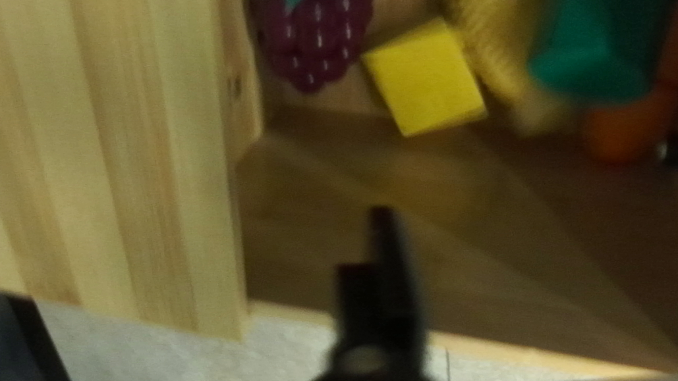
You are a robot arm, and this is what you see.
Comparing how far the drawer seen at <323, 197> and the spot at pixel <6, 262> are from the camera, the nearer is the spot at pixel <6, 262>.
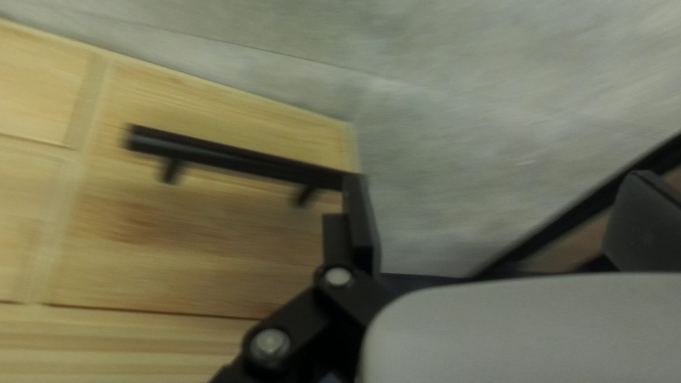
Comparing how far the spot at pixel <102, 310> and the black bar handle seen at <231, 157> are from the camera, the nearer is the spot at pixel <102, 310>.
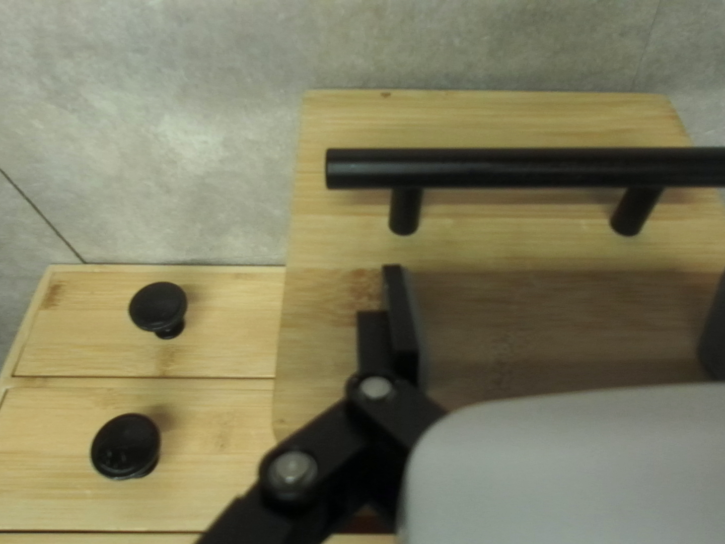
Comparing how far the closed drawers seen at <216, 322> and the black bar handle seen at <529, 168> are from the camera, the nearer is the black bar handle.
